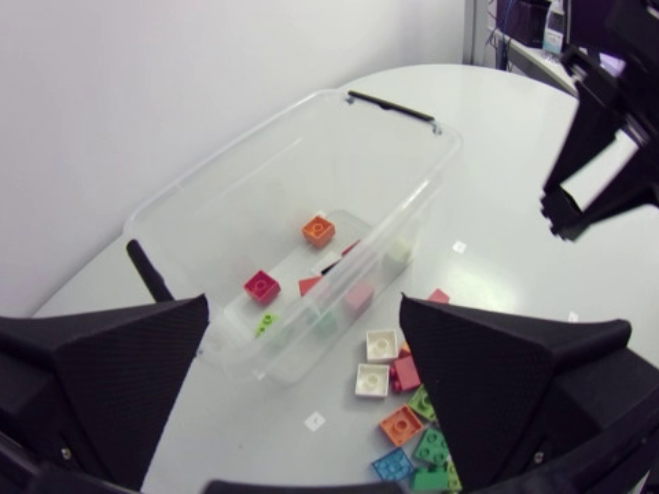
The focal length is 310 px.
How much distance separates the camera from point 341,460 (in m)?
0.260

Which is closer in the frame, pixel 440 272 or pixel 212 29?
pixel 440 272

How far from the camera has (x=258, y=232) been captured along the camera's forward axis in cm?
36.3

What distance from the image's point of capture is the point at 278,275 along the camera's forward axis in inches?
15.76

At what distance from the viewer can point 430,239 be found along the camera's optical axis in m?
0.412

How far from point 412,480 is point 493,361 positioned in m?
0.259

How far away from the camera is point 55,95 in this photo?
0.282m

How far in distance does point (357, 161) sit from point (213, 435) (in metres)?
0.368

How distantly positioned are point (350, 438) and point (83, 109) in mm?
572

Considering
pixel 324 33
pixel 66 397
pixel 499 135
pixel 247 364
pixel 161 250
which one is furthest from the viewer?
pixel 324 33

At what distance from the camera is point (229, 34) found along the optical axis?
455mm

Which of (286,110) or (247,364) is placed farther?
(286,110)

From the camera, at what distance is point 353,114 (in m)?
0.333

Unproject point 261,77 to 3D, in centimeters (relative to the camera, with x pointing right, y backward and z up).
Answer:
(-13.5, -56.0, 34.7)

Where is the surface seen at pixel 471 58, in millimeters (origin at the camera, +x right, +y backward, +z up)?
(457, -765, 570)

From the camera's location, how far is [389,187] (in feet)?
1.220

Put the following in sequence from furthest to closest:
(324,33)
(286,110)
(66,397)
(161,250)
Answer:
(324,33) → (286,110) → (161,250) → (66,397)

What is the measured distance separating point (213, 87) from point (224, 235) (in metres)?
0.345

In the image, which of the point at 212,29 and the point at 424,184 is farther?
the point at 212,29

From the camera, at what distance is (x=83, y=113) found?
13.21 inches

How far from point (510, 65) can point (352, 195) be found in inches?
51.08

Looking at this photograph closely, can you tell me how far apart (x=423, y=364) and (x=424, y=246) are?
0.333 m

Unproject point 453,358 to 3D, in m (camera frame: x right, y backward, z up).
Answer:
(0.033, -0.075, -0.030)
